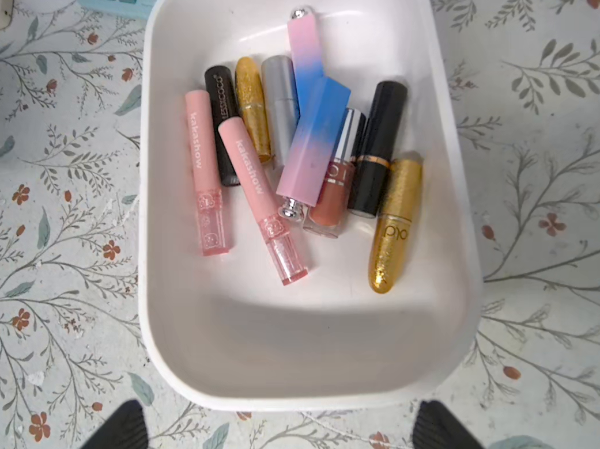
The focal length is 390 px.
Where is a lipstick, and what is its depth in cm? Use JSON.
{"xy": [242, 153], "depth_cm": 24.7}
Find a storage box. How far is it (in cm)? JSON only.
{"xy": [251, 343], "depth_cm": 24.6}
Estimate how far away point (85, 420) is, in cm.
26.6
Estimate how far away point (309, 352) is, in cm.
23.4
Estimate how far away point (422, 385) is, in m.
0.163
